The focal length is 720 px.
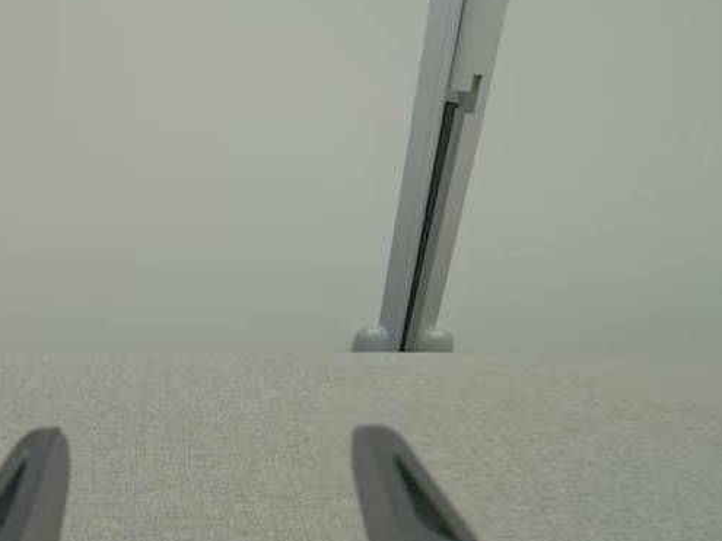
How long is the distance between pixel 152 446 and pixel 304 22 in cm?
48.0

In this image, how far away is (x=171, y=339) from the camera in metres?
0.782

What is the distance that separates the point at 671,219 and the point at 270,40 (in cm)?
46.5

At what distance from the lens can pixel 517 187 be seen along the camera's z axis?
80.1 centimetres

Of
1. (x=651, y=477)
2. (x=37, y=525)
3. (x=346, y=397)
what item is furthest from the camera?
(x=346, y=397)

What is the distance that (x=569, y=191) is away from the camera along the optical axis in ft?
2.668

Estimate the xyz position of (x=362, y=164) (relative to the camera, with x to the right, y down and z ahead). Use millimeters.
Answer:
(-1, -104, 759)

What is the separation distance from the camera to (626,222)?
0.839 m

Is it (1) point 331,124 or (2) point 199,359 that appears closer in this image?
(2) point 199,359

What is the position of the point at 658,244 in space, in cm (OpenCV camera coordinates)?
(31.6, -2.3, 85.5)

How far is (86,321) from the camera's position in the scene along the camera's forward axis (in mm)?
753

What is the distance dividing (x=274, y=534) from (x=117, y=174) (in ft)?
1.690

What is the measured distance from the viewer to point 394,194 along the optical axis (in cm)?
77.9

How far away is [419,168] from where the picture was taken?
2.552 feet

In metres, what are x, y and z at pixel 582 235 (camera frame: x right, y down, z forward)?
(0.232, -0.033, 0.836)

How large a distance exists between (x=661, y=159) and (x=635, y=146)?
0.034 metres

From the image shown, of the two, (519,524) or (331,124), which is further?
(331,124)

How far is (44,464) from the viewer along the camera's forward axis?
84 mm

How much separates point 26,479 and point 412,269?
2.446ft

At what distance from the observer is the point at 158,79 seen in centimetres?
68.6

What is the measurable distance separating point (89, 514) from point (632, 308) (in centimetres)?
73.6

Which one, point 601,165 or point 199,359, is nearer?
point 199,359

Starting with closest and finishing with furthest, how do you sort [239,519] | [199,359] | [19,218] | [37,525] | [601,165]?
[37,525]
[239,519]
[199,359]
[19,218]
[601,165]
